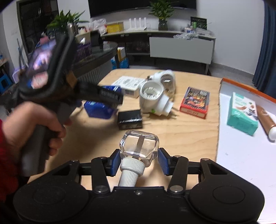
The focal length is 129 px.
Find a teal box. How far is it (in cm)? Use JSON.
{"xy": [241, 112], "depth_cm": 19.8}
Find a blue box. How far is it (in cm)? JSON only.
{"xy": [99, 109], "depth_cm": 25.0}
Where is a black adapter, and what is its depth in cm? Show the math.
Location: (130, 119)
Endpoints: (117, 120), (142, 119)
Apparent size = √((142 − 117)² + (120 − 119)²) = 25 px
Real size ≈ 4.5 cm
Distance = focal length × real size / apparent size = 129 × 4.5 / 25 = 23.2 cm
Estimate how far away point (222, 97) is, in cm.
28.5
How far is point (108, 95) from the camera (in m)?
0.184
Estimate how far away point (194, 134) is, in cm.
21.6
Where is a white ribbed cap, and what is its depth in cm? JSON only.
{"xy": [132, 167], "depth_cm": 11.1}
